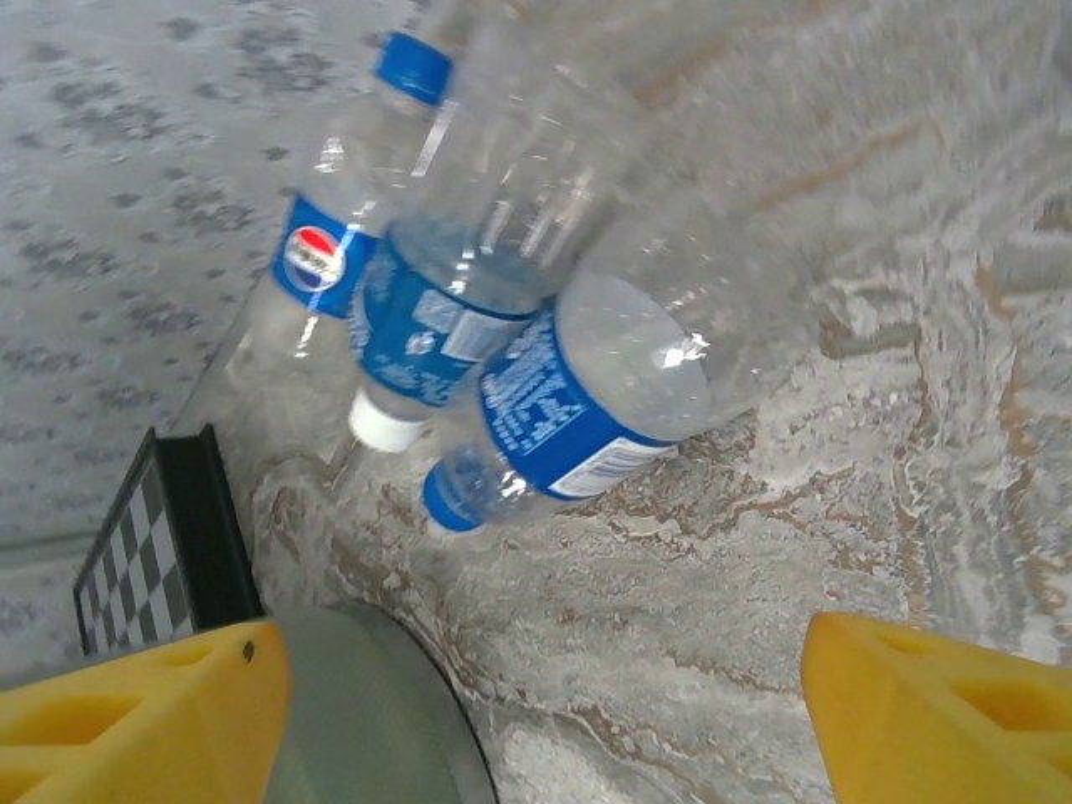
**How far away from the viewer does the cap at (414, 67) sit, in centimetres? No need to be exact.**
About 25 centimetres

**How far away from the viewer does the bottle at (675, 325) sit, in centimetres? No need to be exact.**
About 17 centimetres

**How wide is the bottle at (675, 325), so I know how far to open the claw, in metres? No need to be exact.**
About 0.05 metres

